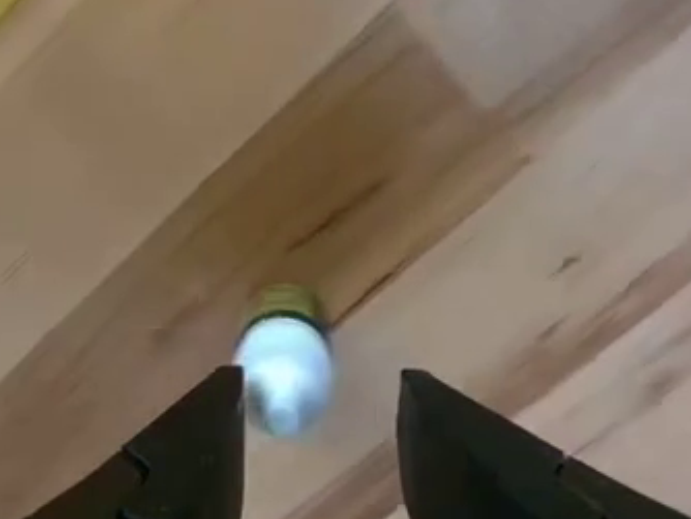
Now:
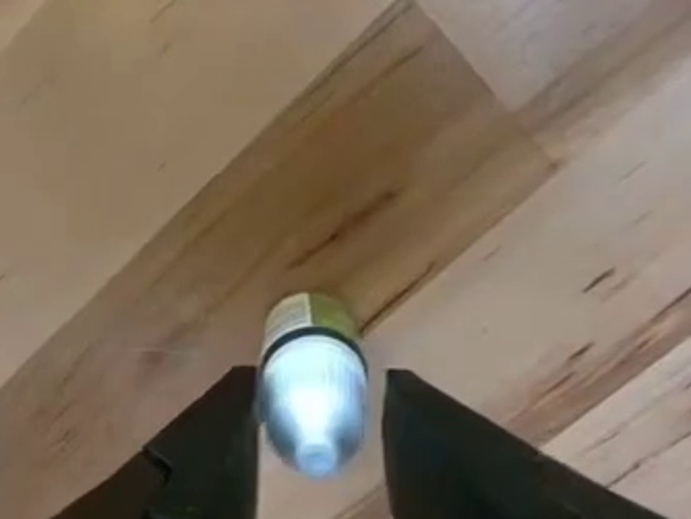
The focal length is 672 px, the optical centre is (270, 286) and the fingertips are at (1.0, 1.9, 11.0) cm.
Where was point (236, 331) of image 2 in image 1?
[238, 310]
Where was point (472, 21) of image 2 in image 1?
[450, 31]
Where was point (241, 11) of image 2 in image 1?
[245, 19]
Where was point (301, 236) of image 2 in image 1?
[297, 223]
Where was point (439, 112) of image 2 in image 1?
[420, 113]
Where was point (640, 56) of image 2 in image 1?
[598, 65]
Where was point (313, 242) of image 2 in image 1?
[308, 229]
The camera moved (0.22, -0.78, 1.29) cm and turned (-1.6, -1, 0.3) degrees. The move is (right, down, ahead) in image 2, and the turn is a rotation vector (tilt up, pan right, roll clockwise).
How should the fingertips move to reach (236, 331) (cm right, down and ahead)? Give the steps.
Same point in image 1: (238, 310)
Lens distortion: small
Corrected for the turn = (238, 310) rotated by (1.6, 1, -0.3) degrees = (250, 291)
Disparity in y = 291 - 331 = -40 px
Pixels from centre = 291 - 286 = 5 px
Depth = (focal length × move down - pixels from centre × move ahead) / disparity = (672 × (-0.78) - 5 × 1.29) / (-40) = (-524.16 - 6.45) / (-40) = -530.61 / (-40) = 13.3 cm
Right of the camera = (x - centre x) × depth / focal length = (236 - 270) × 13.3 / 672 = -0.7 cm
Down from the camera = (y - centre y) × depth / focal length = (331 - 286) × 13.3 / 672 = 0.9 cm
Offset = (right, down, depth) - fingertips = (-0.7, 0.9, 13.3) - (1.0, 1.9, 11.0) = (-1.7, -1.0, 2.3) cm
Is that point where the fingertips would close? no
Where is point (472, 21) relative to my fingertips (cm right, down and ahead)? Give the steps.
Same point in image 1: (450, 31)
Lens distortion: small
Corrected for the turn = (450, 31) rotated by (1.6, 1, -0.3) degrees = (463, 7)
Disparity in y = 7 - 21 = -14 px
Pixels from centre = 7 - 286 = -279 px
Depth = (focal length × move down - pixels from centre × move ahead) / disparity = (672 × (-0.78) - (-279) × 1.29) / (-14) = (-524.16 - (-359.91)) / (-14) = -164.25 / (-14) = 11.7 cm
Right of the camera = (x - centre x) × depth / focal length = (472 - 270) × 11.7 / 672 = 3.5 cm
Down from the camera = (y - centre y) × depth / focal length = (21 - 286) × 11.7 / 672 = -4.6 cm
Offset = (right, down, depth) - fingertips = (3.5, -4.6, 11.7) - (1.0, 1.9, 11.0) = (2.5, -6.5, 0.7) cm
Is that point where the fingertips would close? no
